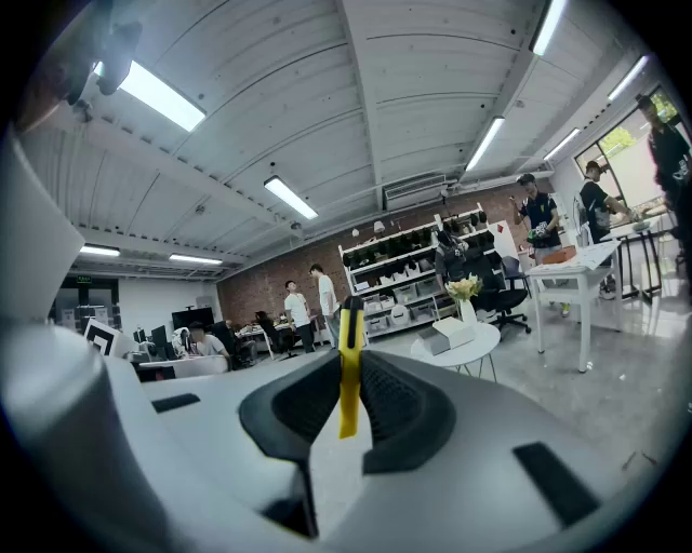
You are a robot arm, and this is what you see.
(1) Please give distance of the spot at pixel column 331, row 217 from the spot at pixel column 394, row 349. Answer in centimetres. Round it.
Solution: Estimated: 306 cm.
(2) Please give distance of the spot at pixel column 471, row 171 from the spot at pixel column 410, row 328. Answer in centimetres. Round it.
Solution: Estimated: 367 cm.
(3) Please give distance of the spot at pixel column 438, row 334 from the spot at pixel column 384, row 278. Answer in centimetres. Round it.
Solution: Estimated: 222 cm.
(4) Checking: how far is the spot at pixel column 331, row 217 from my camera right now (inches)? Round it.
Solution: The spot at pixel column 331, row 217 sits about 146 in away.
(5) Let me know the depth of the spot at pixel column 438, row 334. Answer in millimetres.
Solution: I'd estimate 791 mm.
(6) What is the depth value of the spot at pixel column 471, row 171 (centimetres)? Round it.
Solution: Roughly 273 cm.
